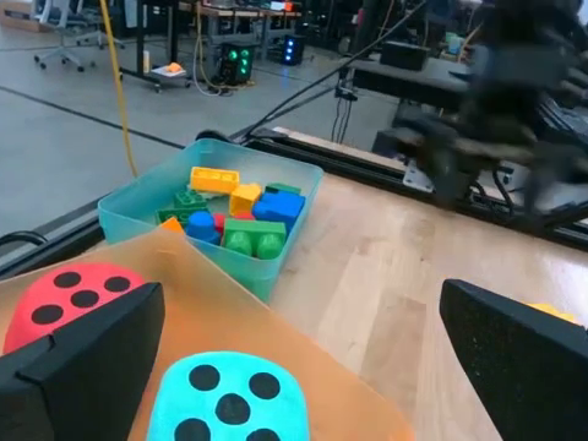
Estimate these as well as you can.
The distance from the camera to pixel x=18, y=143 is 242.5 centimeters.
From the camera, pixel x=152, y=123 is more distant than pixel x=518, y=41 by 279.6 centimeters.
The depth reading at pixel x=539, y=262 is 57.7 centimeters.
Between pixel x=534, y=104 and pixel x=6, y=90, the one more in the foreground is pixel x=534, y=104.
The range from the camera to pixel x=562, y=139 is 35.7 centimeters.
